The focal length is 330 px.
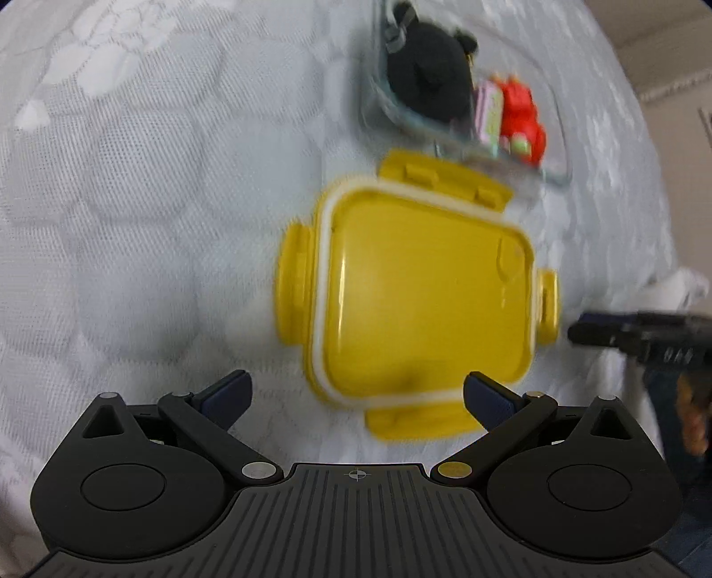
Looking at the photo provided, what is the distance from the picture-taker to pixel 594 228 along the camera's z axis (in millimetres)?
316

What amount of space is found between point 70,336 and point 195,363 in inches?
2.91

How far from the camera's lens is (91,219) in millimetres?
133

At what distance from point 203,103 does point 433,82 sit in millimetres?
135

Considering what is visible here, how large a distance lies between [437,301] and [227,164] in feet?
0.495

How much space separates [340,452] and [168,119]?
0.219 meters

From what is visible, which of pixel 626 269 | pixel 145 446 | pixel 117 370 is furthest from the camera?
pixel 626 269

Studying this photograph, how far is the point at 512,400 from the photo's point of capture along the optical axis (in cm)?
10.0

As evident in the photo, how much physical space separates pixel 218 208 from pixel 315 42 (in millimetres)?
147

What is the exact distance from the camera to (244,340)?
6.50 inches

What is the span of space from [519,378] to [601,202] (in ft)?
0.917

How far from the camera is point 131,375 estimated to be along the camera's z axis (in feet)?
0.456

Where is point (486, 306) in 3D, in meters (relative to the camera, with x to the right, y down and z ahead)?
(0.093, 0.008, 0.226)

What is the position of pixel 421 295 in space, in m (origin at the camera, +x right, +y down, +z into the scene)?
(0.040, 0.001, 0.204)

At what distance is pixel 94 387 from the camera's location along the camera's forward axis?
129 millimetres

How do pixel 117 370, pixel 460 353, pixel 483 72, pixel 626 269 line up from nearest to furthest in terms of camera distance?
1. pixel 117 370
2. pixel 460 353
3. pixel 483 72
4. pixel 626 269

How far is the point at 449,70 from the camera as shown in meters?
0.159

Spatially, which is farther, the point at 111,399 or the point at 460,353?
the point at 460,353

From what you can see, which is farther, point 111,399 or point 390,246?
point 390,246

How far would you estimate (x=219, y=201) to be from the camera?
0.536 ft

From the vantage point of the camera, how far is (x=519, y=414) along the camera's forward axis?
0.082 meters

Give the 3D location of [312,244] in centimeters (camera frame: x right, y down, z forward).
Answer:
(-2.3, -2.7, 17.6)

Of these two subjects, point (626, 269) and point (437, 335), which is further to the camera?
point (626, 269)
